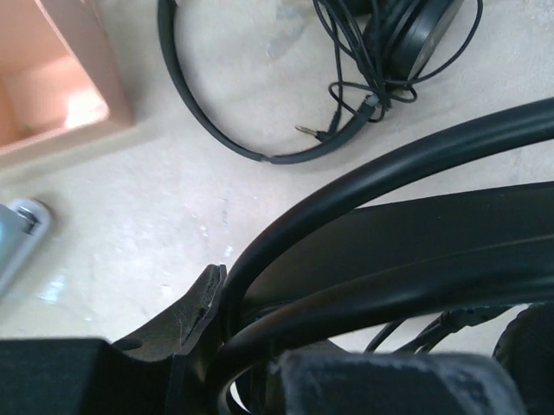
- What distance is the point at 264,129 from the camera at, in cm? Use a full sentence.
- The camera is separated from the point at 264,129 by 26.2 cm.
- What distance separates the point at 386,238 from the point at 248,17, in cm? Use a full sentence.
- distance from the point at 386,238 to the point at 248,17 is roughly 22.6 cm
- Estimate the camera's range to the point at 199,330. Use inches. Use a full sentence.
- Along the camera's viewing axis, the point at 199,330 is 3.1 in out.
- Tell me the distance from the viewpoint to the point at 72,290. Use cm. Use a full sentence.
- From the viewpoint of this photo, the point at 72,290 is 27.1 cm away.
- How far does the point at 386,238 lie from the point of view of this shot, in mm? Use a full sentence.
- In camera coordinates, the point at 386,238 has a depth of 81 mm.
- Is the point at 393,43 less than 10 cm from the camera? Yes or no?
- No
